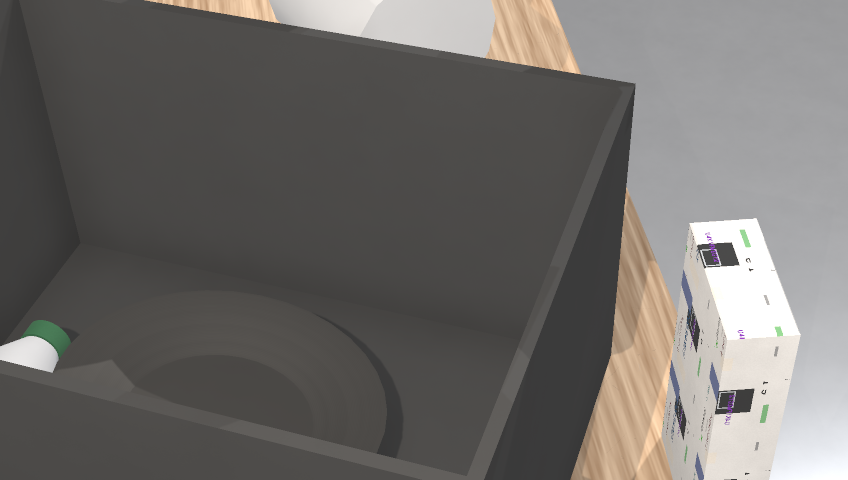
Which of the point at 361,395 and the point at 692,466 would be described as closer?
the point at 692,466

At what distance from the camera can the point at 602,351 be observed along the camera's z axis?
0.89 meters

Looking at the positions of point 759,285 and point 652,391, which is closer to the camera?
point 759,285

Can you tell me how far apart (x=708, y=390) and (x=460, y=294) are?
23.0cm

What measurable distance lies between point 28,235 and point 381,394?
0.28 m

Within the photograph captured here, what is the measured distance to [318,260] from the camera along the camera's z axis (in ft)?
3.14

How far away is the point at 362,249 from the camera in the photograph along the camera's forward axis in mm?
935

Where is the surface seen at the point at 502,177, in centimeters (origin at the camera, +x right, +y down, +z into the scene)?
(4.8, -3.8, 85.4)

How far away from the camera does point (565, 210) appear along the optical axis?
0.85m

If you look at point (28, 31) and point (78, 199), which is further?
point (78, 199)

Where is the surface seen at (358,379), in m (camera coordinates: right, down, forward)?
(-0.041, 0.087, 0.879)

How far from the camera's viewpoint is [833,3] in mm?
2339

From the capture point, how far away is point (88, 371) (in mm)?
854

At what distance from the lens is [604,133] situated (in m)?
0.75

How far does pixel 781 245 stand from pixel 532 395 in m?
1.31

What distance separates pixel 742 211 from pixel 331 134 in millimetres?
1187

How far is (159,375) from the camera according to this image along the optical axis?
2.873ft
